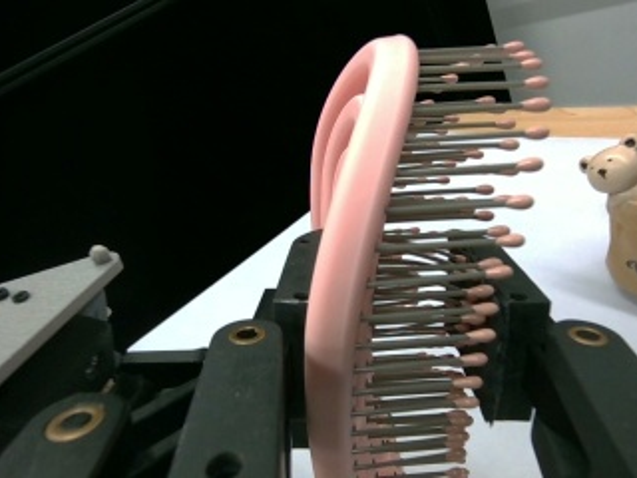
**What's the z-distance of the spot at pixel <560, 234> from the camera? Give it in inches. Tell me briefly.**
The spot at pixel <560, 234> has a depth from the camera of 13.1 in.

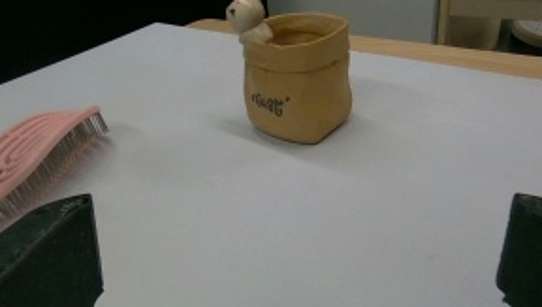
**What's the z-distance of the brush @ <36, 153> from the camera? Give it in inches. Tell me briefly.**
The brush @ <36, 153> has a depth from the camera of 11.4 in.

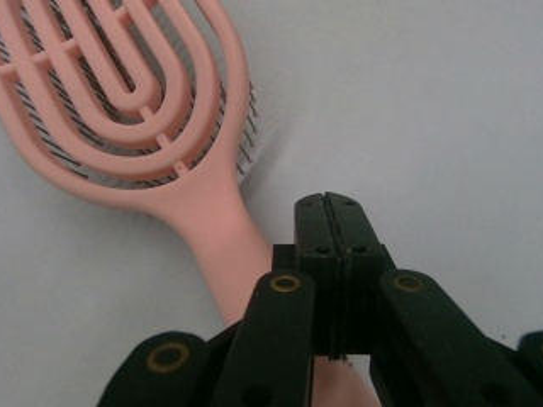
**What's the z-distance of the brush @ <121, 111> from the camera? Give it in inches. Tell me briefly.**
The brush @ <121, 111> has a depth from the camera of 3.7 in.

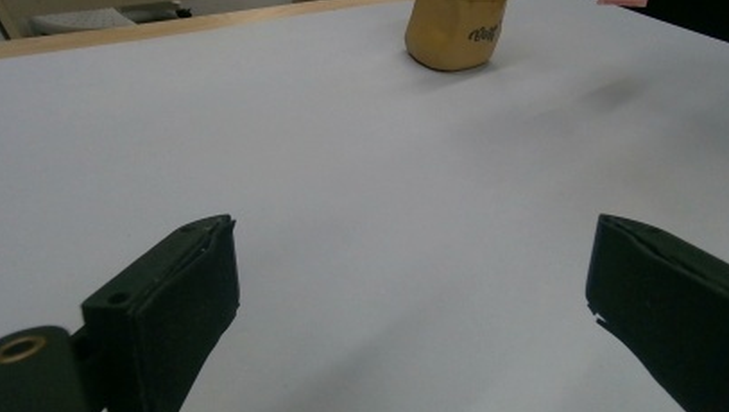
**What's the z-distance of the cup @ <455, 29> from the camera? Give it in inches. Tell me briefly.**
The cup @ <455, 29> has a depth from the camera of 12.4 in.

